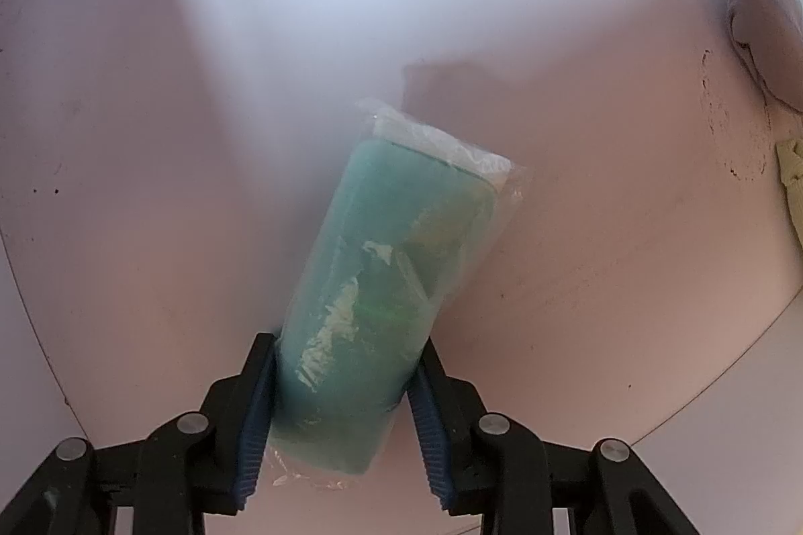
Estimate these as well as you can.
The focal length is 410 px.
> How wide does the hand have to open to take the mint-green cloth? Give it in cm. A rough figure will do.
3 centimetres
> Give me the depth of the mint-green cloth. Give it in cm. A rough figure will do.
10 centimetres
